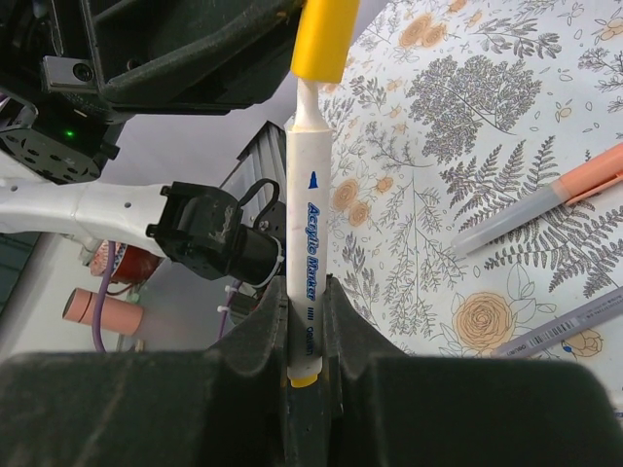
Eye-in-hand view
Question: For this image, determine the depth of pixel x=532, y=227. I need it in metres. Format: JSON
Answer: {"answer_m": 0.252}

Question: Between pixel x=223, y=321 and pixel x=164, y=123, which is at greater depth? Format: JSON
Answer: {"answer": "pixel x=164, y=123"}

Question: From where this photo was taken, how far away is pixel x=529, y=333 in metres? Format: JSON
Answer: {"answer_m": 0.219}

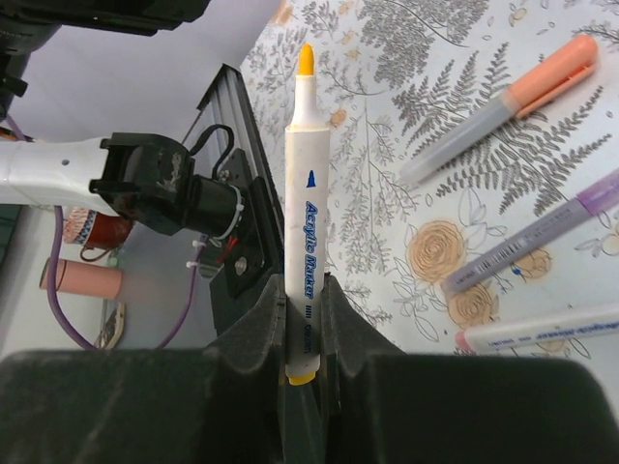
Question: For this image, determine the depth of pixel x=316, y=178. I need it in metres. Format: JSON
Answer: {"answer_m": 0.104}

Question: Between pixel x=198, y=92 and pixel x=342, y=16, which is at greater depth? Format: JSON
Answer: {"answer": "pixel x=198, y=92"}

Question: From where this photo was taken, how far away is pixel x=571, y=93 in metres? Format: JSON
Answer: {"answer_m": 0.201}

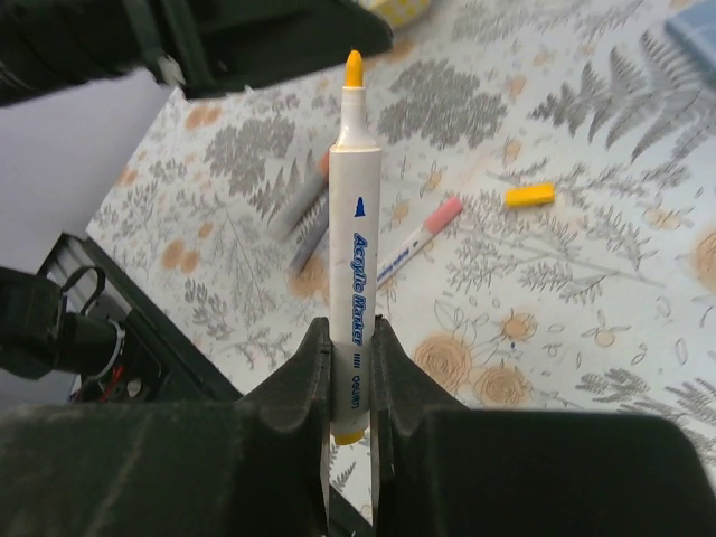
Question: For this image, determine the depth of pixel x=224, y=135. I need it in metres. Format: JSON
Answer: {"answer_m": 0.545}

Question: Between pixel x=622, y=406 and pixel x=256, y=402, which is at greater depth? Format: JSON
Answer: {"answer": "pixel x=622, y=406"}

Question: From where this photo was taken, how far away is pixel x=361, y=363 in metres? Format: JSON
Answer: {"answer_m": 0.120}

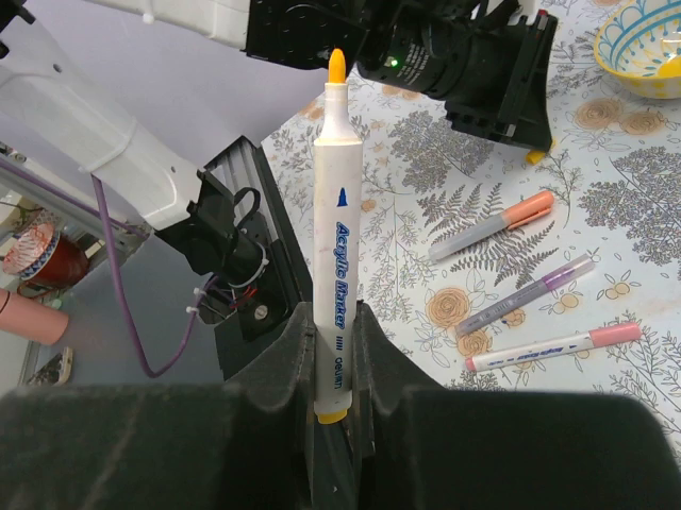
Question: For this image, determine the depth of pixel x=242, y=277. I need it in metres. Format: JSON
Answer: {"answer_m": 0.508}

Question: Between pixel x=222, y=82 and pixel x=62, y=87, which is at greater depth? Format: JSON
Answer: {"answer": "pixel x=222, y=82"}

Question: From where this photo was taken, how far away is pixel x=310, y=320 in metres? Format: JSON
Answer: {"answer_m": 0.123}

